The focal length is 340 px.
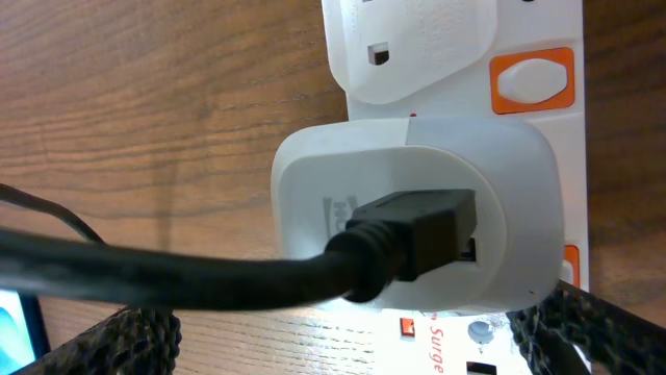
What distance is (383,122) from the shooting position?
0.257ft

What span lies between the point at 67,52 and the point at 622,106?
0.886 feet

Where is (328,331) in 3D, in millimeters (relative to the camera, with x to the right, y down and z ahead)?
(-1, 68, 157)

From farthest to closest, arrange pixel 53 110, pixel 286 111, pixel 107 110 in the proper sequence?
pixel 53 110, pixel 107 110, pixel 286 111

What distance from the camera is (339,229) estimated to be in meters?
0.079

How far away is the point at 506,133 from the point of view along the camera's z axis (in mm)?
70

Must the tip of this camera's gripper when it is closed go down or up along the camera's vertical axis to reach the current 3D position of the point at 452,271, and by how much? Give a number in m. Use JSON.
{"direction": "up", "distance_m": 0.017}

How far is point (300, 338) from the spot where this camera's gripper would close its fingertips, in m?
0.081

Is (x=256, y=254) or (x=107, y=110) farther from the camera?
(x=107, y=110)

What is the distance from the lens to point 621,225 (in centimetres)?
10.6

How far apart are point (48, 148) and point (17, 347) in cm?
17.1

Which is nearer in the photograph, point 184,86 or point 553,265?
point 553,265

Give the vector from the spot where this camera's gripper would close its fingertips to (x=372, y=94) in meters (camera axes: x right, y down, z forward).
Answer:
(0.013, -0.063, 0.008)

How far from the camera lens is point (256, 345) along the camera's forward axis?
0.177 meters

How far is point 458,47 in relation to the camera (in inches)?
3.58

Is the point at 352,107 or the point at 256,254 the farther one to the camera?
the point at 256,254

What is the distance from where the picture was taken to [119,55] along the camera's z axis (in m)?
0.183

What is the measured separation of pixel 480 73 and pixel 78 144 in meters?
0.230

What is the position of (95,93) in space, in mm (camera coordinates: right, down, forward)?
(-137, -54, 195)

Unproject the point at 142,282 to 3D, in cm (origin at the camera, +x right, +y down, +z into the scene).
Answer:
(-1.7, 0.9, 3.0)

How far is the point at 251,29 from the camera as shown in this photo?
0.148 metres

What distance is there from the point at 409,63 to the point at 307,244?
59 mm

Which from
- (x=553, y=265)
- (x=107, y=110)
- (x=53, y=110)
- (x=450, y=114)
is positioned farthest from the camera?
(x=53, y=110)

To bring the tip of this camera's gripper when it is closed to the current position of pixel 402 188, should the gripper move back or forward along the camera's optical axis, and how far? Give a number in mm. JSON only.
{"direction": "back", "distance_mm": 23}

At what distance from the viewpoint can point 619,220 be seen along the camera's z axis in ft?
0.349

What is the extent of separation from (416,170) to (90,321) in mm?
269
